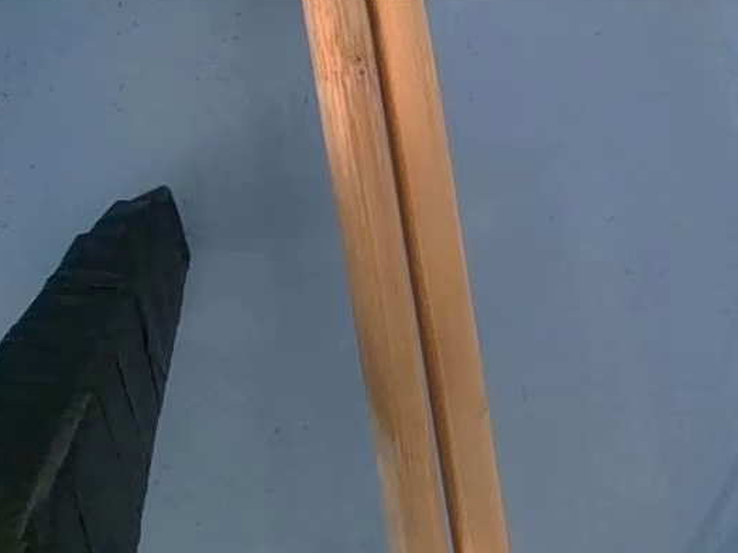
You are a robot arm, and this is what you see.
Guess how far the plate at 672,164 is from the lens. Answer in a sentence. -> The plate at 672,164 lies at roughly 14.8 cm from the camera.
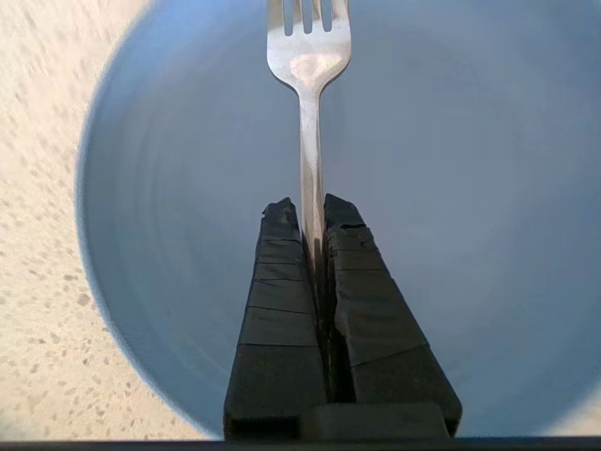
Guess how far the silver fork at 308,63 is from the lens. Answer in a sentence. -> The silver fork at 308,63 lies at roughly 13.2 cm from the camera.
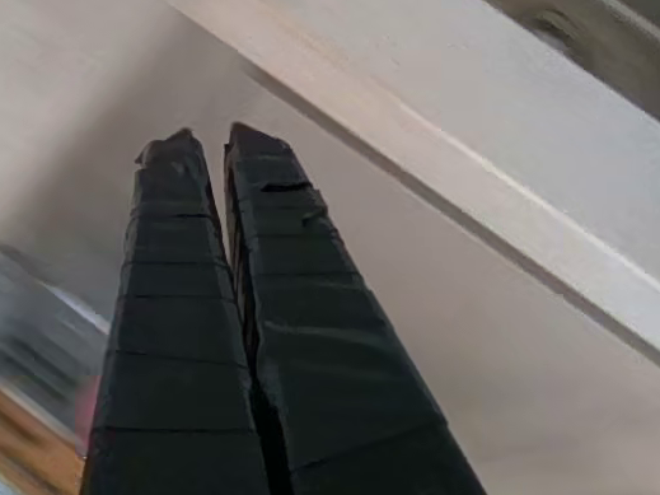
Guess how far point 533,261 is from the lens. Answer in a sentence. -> Point 533,261 lies at roughly 46.3 cm from the camera.
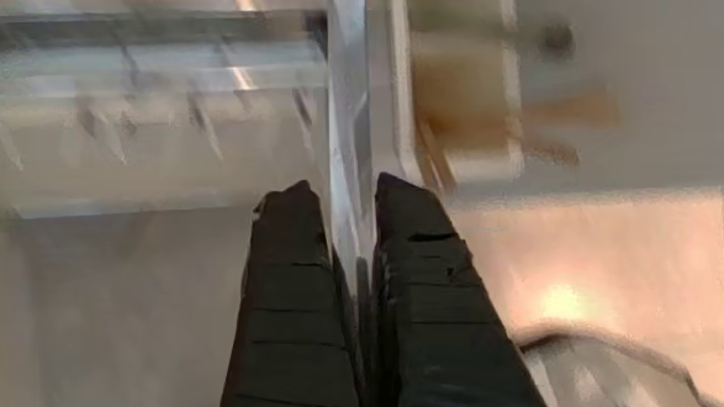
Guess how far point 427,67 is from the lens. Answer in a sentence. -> Point 427,67 lies at roughly 48.5 cm from the camera.
